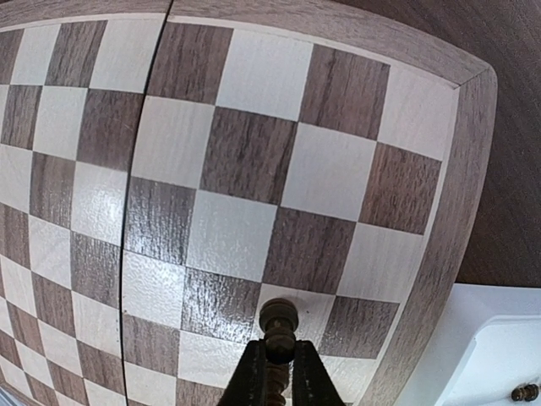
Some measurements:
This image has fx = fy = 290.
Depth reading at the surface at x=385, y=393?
That's 0.117 m.
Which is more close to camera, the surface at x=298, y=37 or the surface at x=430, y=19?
Closer: the surface at x=298, y=37
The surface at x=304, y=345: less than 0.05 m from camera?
No.
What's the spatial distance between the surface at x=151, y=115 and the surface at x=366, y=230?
Just about 0.091 m.
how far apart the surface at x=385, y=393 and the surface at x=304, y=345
Straight line: 0.077 m.
